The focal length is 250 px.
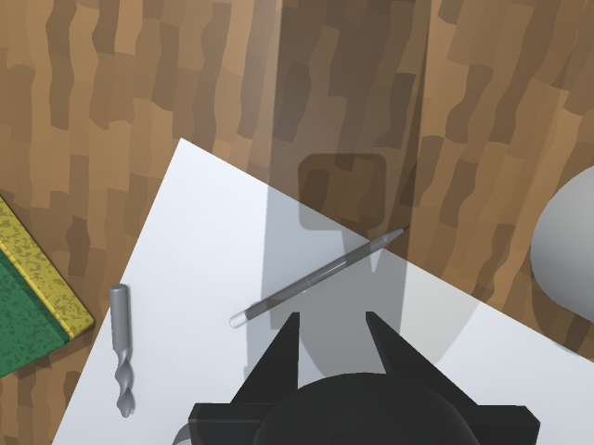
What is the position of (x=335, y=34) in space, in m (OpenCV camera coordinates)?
(0.022, -0.108, 0.141)

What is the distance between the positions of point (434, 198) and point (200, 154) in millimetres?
152

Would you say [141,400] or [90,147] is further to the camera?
[141,400]

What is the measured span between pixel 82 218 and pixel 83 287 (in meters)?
0.052

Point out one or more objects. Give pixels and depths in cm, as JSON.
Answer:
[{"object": "pen", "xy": [315, 277], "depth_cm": 16.2}]

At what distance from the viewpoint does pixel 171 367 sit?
0.188 meters

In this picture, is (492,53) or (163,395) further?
(163,395)

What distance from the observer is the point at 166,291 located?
0.175 metres

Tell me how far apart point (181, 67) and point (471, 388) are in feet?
0.981

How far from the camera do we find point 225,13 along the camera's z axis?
0.140 meters

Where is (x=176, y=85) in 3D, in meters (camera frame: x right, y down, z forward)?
(-0.073, -0.083, 0.149)

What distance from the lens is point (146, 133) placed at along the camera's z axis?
0.508 feet

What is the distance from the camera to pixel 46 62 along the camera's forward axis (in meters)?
0.148

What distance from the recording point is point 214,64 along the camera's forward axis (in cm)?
14.6

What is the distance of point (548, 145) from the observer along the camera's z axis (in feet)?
0.491

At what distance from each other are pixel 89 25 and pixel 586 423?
43.9 cm

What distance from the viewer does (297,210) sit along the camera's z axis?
16.1 cm

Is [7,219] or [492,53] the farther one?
[7,219]
